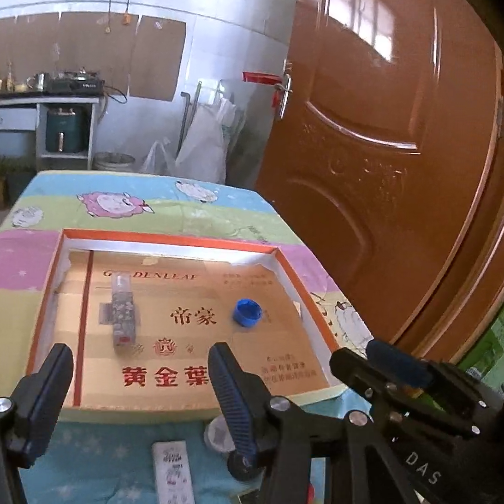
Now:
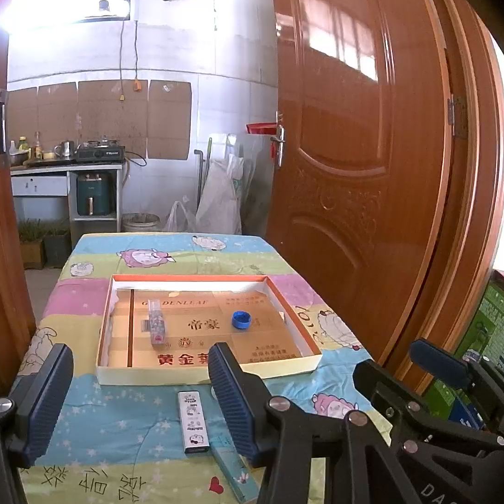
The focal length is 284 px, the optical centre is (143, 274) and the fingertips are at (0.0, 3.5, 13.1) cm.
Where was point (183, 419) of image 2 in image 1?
[161, 489]
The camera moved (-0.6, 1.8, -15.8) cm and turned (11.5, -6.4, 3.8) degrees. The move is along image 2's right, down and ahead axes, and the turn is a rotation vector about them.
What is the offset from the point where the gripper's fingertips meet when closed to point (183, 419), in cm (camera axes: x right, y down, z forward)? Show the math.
In image 1: (161, 489)
Lens distortion: too large to triangulate
Depth: about 27.4 cm
Right of the camera: about 4.3 cm
Down from the camera: about 15.4 cm
Offset = (right, down, depth) - fingertips = (4.3, 15.4, 27.4) - (0.0, 3.5, 13.1) = (4.3, 11.9, 14.3) cm
Would the fingertips close on that exact spot? no
